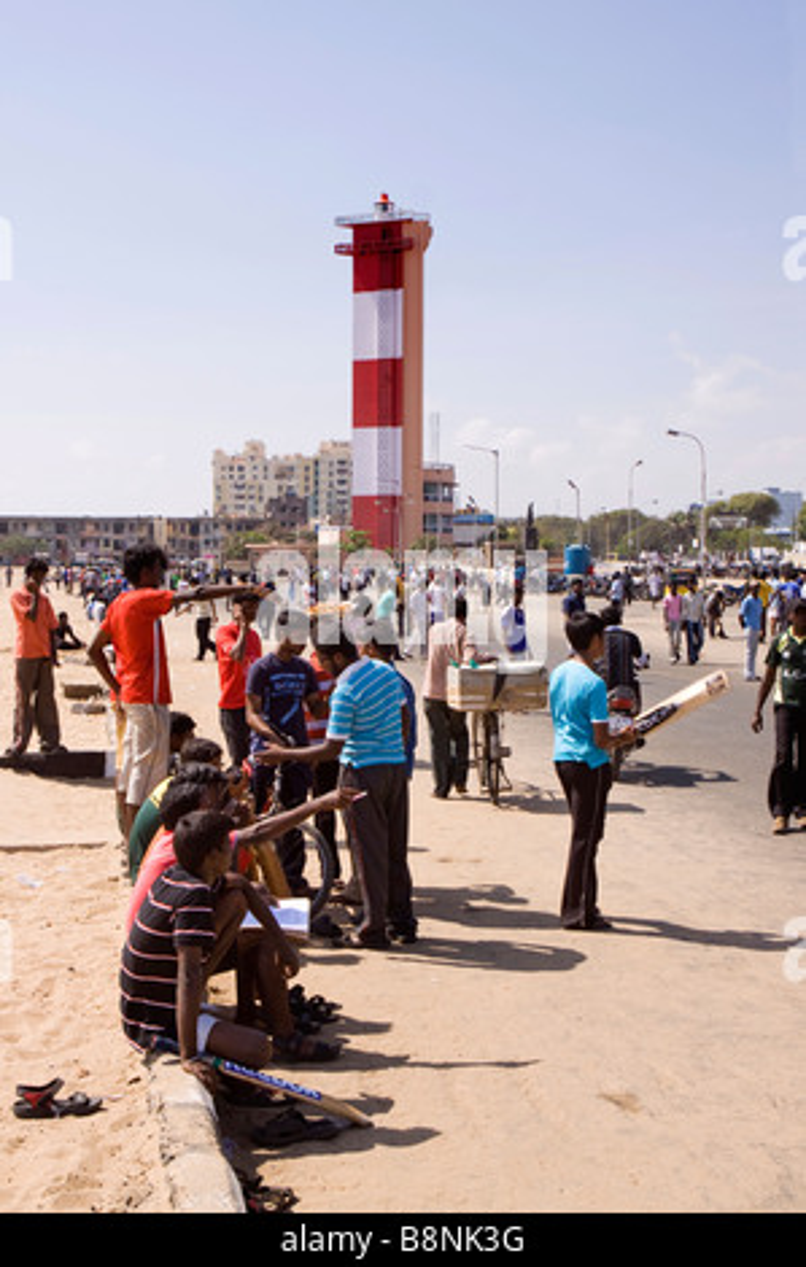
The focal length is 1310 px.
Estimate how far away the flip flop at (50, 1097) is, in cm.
487.1
